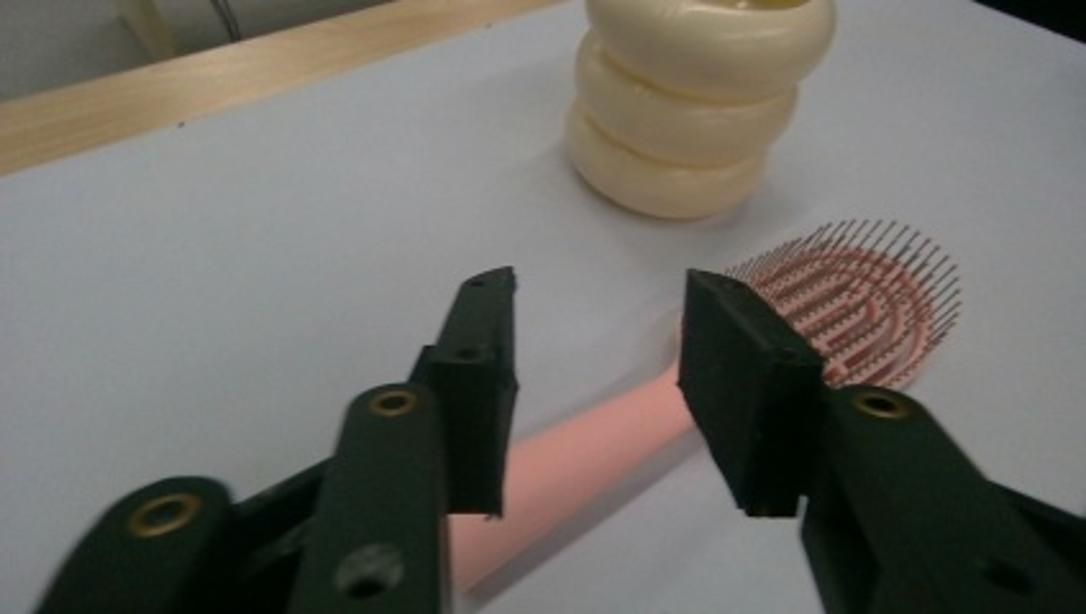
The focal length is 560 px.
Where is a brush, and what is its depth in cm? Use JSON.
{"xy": [856, 282], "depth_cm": 23.8}
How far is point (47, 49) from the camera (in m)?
1.48
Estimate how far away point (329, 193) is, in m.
0.26
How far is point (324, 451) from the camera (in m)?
0.19
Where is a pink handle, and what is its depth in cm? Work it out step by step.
Location: (567, 464)
Edge pixels: (537, 436), (586, 505)
Span in pixels = sqrt((586 - 537)^2 + (505 - 436)^2) = 85 px
Real span: about 2.7 cm
Depth = focal length * real span / span in pixels = 560 * 2.7 / 85 = 17.8 cm
